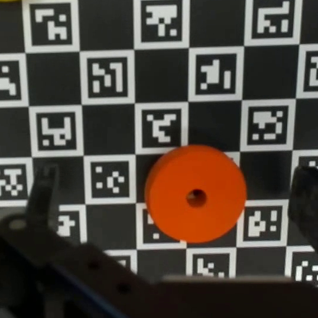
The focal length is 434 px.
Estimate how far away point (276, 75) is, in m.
0.160
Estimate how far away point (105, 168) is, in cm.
16.8
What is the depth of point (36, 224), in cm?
11.5
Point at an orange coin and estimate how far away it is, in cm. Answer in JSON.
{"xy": [180, 191], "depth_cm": 15.8}
